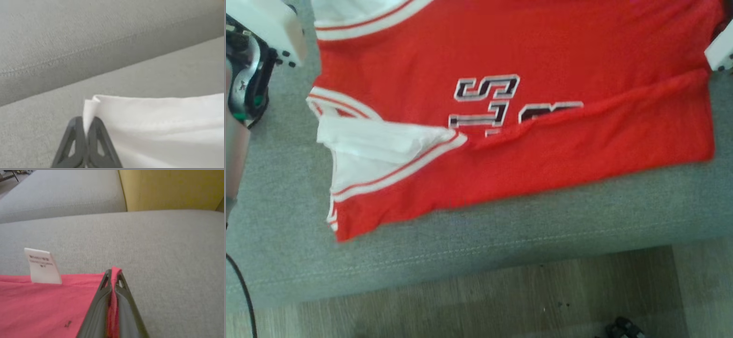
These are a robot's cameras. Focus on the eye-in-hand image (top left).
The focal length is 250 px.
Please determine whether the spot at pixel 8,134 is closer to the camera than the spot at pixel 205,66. yes
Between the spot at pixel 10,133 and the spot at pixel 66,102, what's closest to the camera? the spot at pixel 10,133
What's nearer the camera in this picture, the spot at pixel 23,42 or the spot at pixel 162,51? the spot at pixel 23,42
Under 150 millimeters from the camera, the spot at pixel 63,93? no
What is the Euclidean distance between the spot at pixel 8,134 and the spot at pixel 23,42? roughly 236 millimeters
